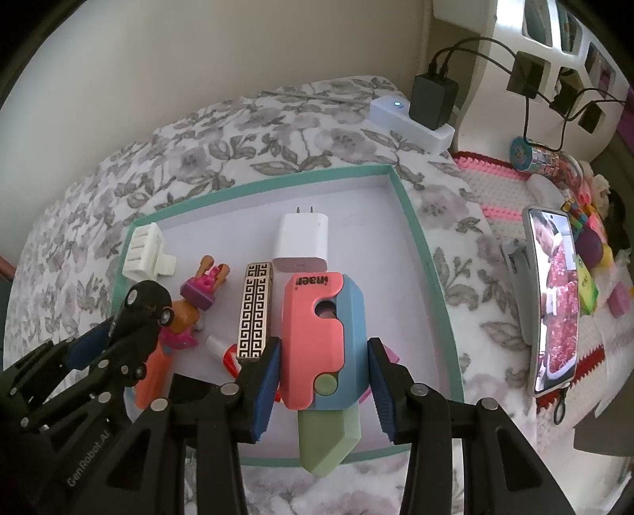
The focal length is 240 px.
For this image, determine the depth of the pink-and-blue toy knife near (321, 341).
Its depth is about 4.3 in.
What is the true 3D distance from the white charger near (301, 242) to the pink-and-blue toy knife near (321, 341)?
That's roughly 3.7 in.
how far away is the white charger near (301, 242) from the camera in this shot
Looks like 7.3 in.
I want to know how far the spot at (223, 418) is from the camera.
The camera is 2.4 in from the spot at (223, 418).
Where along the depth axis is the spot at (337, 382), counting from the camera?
Maybe 4.0 in.
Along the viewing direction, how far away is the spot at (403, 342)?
It's about 6.9 in away.
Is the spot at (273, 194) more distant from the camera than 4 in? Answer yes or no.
Yes
